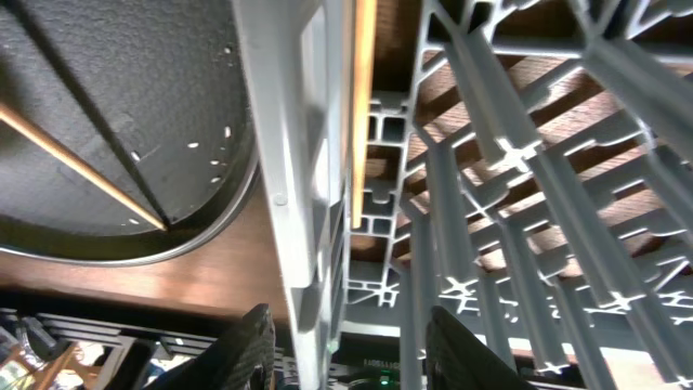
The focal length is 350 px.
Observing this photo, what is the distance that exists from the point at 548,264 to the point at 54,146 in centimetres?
29.5

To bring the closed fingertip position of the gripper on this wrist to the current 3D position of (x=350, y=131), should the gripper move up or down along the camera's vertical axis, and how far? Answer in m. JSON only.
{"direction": "up", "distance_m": 0.062}

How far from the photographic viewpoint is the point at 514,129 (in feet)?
0.27

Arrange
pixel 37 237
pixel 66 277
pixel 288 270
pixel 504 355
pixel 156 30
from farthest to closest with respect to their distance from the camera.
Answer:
pixel 66 277, pixel 37 237, pixel 504 355, pixel 156 30, pixel 288 270

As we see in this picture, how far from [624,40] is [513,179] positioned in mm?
72

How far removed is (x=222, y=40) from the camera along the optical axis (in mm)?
162

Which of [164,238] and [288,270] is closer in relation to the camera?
[288,270]

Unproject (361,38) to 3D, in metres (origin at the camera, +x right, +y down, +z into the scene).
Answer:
(0.007, -0.060, 0.136)

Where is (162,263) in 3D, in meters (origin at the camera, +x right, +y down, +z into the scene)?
(-0.155, 0.060, 0.300)

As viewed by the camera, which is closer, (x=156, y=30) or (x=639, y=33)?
(x=639, y=33)

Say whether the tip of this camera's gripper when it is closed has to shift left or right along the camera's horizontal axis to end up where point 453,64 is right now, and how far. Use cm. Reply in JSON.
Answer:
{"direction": "right", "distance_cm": 4.0}

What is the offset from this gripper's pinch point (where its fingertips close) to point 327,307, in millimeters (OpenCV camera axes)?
(-7, 17, 66)

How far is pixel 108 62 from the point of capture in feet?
0.58

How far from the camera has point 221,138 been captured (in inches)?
7.81

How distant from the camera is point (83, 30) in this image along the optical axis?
6.54 inches

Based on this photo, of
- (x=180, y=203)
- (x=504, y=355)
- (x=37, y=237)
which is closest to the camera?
(x=504, y=355)

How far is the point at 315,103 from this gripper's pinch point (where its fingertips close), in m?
0.06

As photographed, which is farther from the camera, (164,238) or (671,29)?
(164,238)

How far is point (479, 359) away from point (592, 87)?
0.503 ft

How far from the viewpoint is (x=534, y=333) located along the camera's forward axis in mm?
157

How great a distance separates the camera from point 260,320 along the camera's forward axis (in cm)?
8.2

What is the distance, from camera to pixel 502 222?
0.678ft

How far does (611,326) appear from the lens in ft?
0.78

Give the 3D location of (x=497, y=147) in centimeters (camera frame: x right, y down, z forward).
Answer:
(3.7, -1.1, 8.4)

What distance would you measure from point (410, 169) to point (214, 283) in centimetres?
21.8

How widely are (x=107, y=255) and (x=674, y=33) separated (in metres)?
0.35

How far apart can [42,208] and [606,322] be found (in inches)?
16.35
